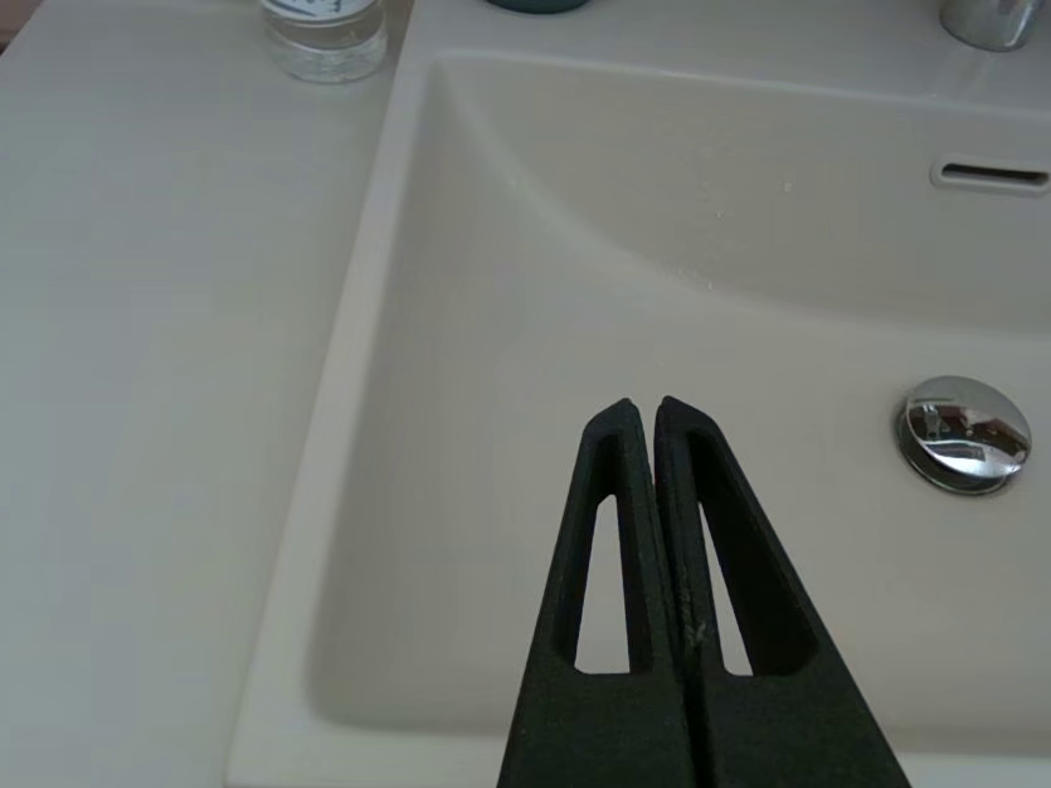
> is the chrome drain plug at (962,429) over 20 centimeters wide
No.
